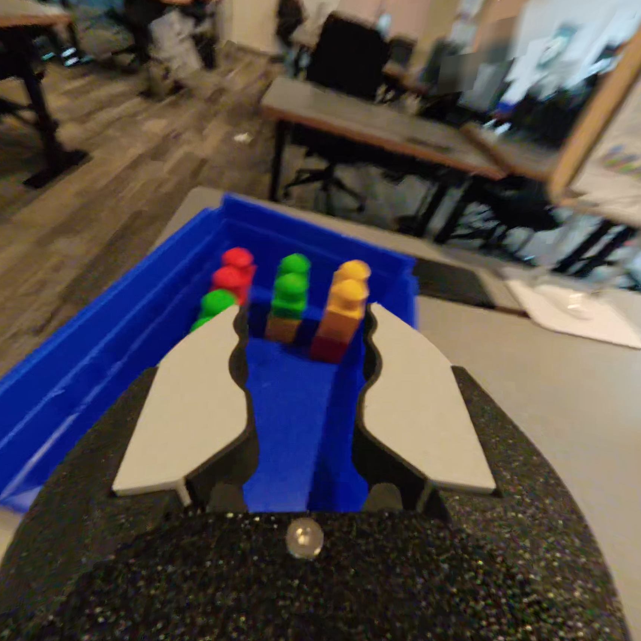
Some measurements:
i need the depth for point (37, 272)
4.2 feet
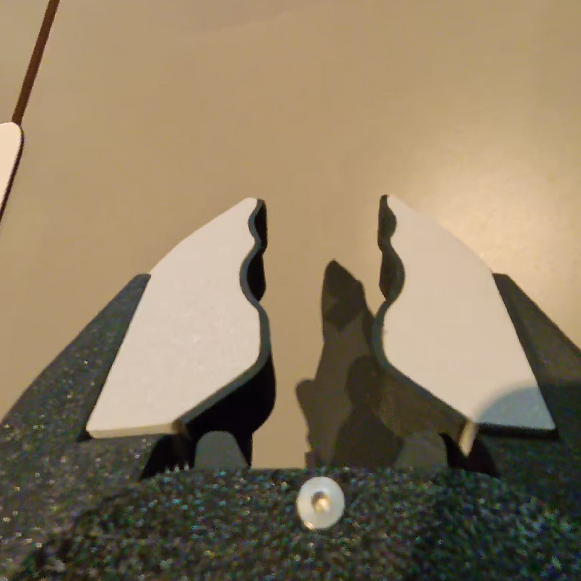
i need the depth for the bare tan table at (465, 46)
0.5 feet
